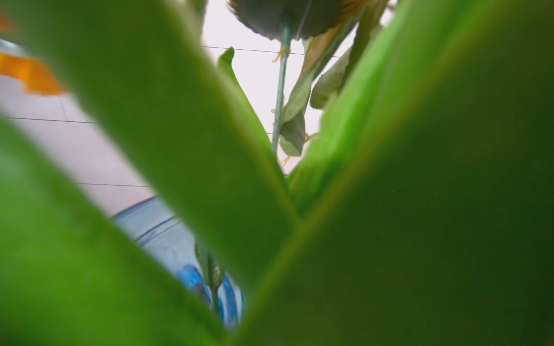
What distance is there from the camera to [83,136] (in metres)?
0.373

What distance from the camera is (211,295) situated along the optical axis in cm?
8.4

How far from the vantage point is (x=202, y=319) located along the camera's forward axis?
66 millimetres

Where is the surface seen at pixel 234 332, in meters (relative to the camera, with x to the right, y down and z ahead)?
(-0.012, 0.046, 0.063)

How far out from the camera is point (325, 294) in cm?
6.0

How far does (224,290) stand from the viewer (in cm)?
8.5

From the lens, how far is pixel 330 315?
61mm

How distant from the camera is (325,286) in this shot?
60 mm

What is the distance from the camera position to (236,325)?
0.225ft

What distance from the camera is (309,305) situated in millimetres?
61
